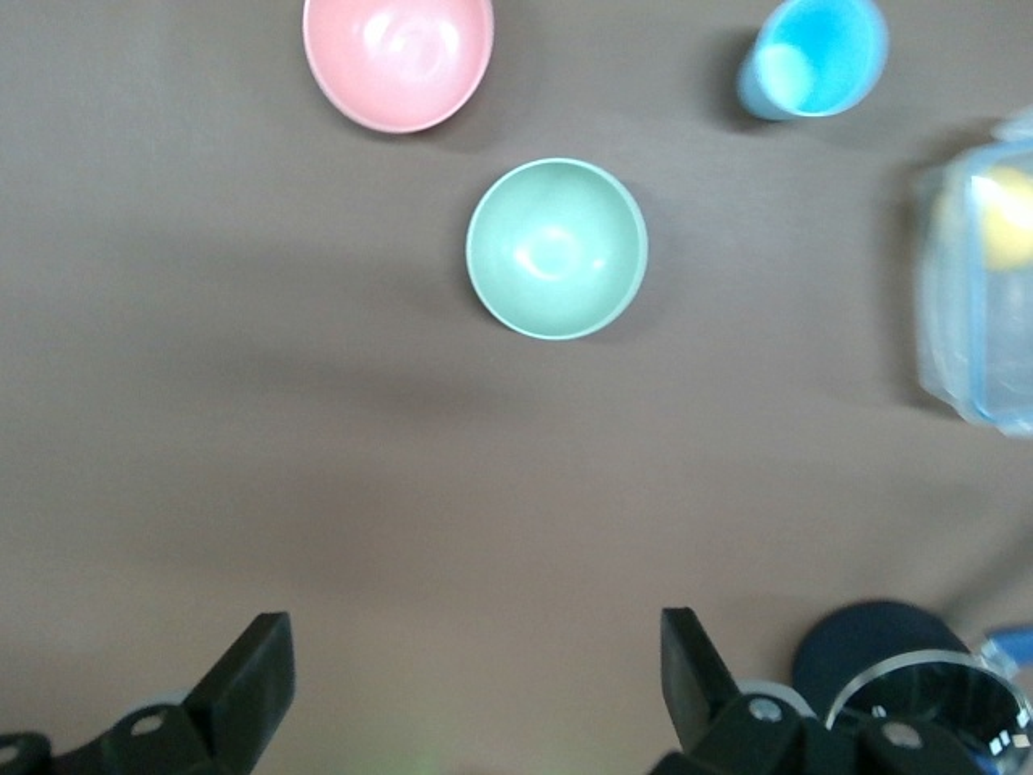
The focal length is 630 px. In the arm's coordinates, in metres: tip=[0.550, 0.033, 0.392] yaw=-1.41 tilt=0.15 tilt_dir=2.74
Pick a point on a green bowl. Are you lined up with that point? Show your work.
Green bowl: pixel (557, 242)
Where the gripper would land: (538, 352)
Gap right in the picture ≈ 0.017 m
Gap up in the picture ≈ 0.091 m
Picture right, in the arm's axes = (cos(yaw), sin(yaw)) = (cos(-1.41), sin(-1.41)) = (0.160, -0.987)
Picture up, in the arm's axes = (-sin(yaw), cos(yaw)) = (0.987, 0.160)
Move = gap right * picture right + gap up * picture up = 0.017 * (0.160, -0.987) + 0.091 * (0.987, 0.160) = (0.093, -0.002) m
Goal = tip + move = (0.550, 0.033) + (0.093, -0.002) = (0.643, 0.031) m
Length of the move = sqrt(0.093^2 + (-0.002)^2) = 0.093 m
Lined up (within 0.02 m)? 0.093 >= 0.02, so no
